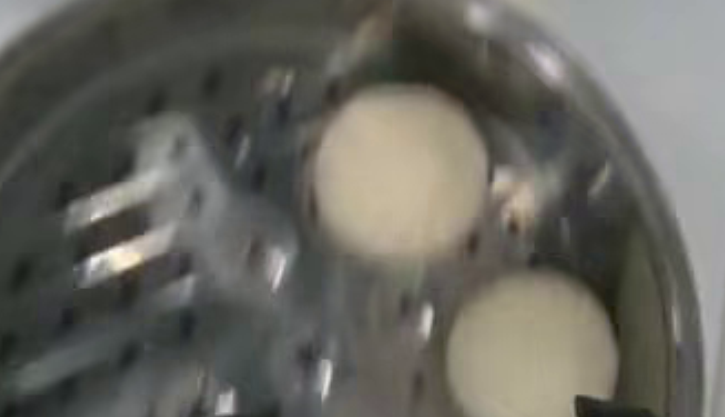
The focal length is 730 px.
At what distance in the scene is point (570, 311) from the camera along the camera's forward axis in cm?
30.7

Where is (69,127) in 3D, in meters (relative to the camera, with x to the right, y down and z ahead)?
(-0.120, -0.033, 0.308)

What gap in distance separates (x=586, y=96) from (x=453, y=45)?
0.06 metres

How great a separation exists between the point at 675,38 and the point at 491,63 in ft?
1.11

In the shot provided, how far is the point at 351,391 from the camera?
32.2 centimetres

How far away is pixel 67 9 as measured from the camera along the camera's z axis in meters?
0.24

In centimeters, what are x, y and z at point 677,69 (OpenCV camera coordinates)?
(25.0, -11.0, 57.3)

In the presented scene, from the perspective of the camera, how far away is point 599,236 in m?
0.33

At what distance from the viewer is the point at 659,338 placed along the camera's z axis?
0.30 meters

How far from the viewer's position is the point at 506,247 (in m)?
0.34

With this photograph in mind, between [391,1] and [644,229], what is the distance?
0.14 m

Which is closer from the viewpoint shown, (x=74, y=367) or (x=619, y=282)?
(x=74, y=367)

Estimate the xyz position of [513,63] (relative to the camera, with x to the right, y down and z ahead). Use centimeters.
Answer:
(6.2, -5.9, 30.1)

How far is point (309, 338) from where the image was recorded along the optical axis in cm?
32.1

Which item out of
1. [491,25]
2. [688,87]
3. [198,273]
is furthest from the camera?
[688,87]

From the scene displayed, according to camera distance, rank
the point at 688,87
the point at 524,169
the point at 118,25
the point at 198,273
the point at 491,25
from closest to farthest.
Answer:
1. the point at 118,25
2. the point at 491,25
3. the point at 198,273
4. the point at 524,169
5. the point at 688,87

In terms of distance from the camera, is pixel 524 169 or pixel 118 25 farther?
pixel 524 169

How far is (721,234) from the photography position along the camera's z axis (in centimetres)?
56.0

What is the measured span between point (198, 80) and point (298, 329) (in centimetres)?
11.7

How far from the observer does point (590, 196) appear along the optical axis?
0.33 m

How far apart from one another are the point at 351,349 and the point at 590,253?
0.12m

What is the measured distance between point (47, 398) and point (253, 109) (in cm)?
14.8
